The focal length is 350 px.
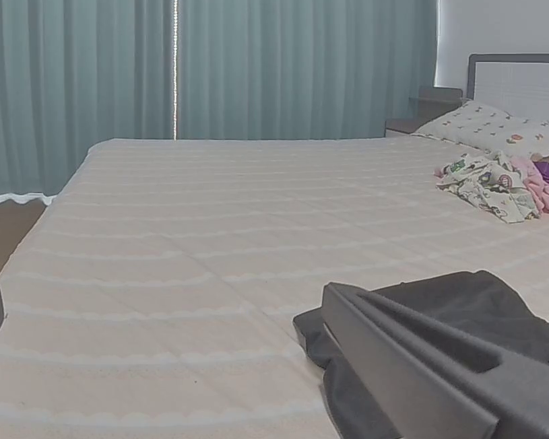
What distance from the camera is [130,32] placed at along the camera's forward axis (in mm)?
1485

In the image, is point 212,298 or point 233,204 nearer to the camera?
point 212,298

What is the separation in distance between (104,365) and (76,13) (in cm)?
174.5

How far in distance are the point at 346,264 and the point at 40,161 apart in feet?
5.681

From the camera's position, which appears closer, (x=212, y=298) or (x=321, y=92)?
(x=212, y=298)

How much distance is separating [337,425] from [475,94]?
6.901 ft

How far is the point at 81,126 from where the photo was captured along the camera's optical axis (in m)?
1.605

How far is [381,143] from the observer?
1.644 m

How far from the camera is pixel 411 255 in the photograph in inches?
25.62

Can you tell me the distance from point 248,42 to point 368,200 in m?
1.238

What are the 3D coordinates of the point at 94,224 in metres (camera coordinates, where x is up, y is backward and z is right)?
(-0.022, -0.627, -0.341)

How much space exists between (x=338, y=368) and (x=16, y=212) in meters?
1.767

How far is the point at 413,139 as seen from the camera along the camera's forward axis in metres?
1.768

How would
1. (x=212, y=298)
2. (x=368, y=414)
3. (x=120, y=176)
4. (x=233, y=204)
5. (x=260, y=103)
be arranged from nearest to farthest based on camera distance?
1. (x=368, y=414)
2. (x=212, y=298)
3. (x=233, y=204)
4. (x=120, y=176)
5. (x=260, y=103)

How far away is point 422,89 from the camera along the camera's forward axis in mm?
2228

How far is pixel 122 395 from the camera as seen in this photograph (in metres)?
0.308

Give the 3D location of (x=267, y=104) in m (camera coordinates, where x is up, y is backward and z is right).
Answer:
(0.624, -1.885, -0.023)

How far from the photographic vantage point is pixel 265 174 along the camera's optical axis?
1.066m

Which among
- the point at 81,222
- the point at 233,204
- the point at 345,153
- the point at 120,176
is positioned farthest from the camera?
the point at 345,153

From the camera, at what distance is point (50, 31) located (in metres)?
1.333

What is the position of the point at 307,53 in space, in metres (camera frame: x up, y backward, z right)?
(0.898, -1.850, 0.222)

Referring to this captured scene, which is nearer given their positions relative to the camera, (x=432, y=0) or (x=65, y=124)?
(x=65, y=124)

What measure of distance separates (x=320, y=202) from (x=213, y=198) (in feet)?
0.837
